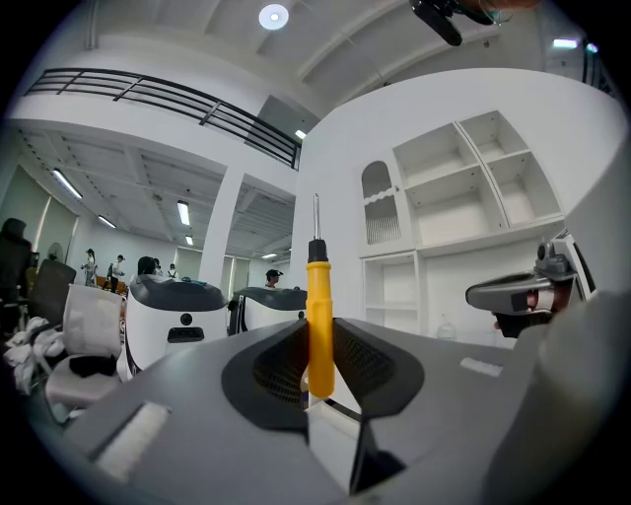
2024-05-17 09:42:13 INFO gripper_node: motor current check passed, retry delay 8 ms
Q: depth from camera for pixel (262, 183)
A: 1.7 m
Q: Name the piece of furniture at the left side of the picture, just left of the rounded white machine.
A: It is a light-coloured office chair.
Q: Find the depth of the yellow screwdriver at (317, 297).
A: 0.1 m
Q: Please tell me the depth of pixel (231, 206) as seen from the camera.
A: 1.4 m
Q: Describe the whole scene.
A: A wide-angle view shows a large white indoor space with a railed upper level and ceiling lights. In the foreground, a gripper's dark jaws are around a small hand tool, with white shelving behind it to the right. On the left are office chairs, rounded white and grey machines, and a few people in the background.
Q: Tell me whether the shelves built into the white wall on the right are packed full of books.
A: No, they aren't.
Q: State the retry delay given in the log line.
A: 8 ms
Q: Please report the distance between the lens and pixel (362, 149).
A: 1.2 m
